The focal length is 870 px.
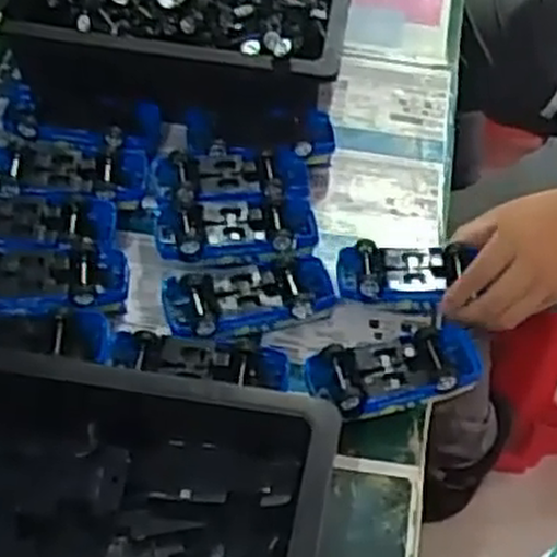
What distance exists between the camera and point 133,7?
2.712 feet

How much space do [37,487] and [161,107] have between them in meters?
0.40

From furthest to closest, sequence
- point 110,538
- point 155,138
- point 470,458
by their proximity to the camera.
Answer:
point 470,458, point 155,138, point 110,538

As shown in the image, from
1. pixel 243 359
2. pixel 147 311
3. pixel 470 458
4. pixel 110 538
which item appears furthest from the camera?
pixel 470 458

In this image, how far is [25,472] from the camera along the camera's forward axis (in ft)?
1.85

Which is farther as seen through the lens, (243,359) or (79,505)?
(243,359)

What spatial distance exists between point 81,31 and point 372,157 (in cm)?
28.2

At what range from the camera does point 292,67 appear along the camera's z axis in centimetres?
77.3

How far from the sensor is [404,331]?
2.313 feet

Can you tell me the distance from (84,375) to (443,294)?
0.28 meters

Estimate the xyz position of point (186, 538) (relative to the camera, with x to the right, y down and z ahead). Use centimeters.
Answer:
(-5.7, 16.5, 55.7)

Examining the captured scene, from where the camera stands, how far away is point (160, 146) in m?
0.83

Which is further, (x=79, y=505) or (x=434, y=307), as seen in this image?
(x=434, y=307)

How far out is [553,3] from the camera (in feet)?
3.75

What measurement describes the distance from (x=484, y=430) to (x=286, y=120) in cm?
55.3

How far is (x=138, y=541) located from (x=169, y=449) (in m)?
0.06

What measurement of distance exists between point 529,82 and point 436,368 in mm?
670

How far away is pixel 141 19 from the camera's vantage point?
82.6 cm

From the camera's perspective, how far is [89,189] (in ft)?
2.51

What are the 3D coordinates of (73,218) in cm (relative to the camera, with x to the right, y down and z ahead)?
(-16.1, -4.7, 73.0)

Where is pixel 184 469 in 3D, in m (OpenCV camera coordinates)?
(-0.060, 0.125, 0.580)

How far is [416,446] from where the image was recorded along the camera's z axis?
642 mm

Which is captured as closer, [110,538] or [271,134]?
[110,538]
